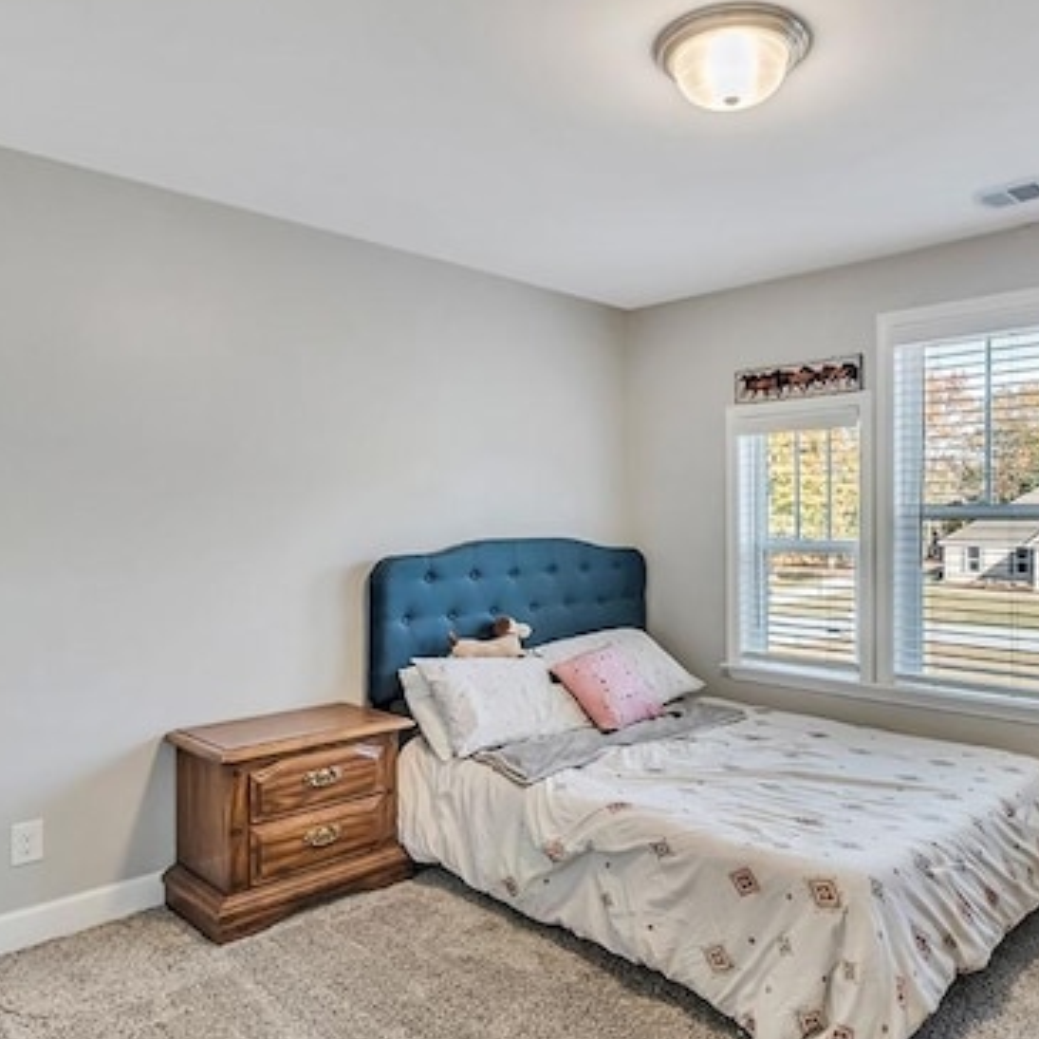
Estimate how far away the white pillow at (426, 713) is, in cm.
324.4
